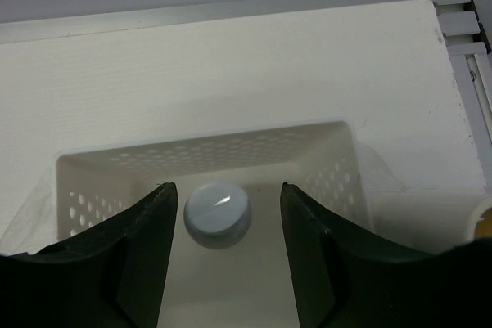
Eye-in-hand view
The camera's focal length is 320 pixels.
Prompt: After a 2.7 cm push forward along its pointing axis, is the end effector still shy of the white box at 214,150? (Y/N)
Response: N

